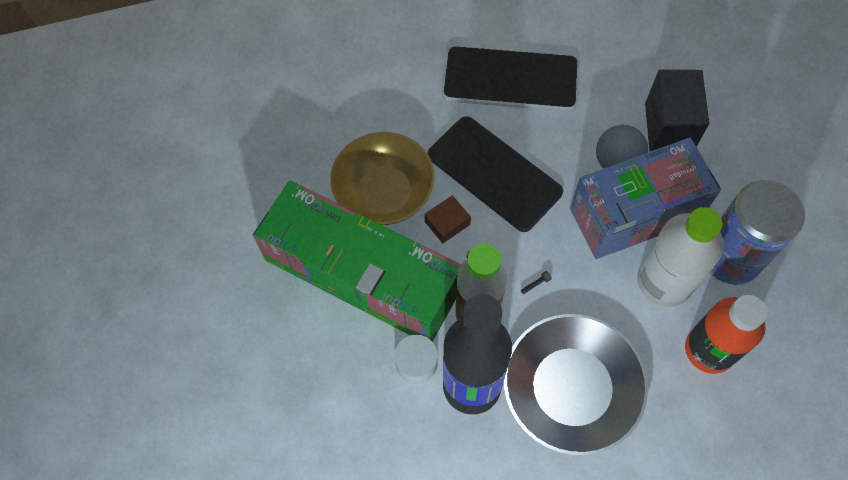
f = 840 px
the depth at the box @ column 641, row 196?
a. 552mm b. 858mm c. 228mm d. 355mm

b.

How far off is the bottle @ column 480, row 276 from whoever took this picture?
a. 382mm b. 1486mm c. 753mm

c.

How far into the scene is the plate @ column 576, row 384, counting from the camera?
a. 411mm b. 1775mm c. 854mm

c.

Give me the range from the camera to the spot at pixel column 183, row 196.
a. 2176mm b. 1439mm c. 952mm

c.

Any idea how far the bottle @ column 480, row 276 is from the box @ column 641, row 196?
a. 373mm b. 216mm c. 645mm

b.

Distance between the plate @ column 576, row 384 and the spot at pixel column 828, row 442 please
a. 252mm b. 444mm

a.

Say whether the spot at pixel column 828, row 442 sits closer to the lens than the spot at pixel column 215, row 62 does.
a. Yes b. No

a.

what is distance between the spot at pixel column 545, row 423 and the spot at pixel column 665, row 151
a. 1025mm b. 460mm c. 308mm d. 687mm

c.

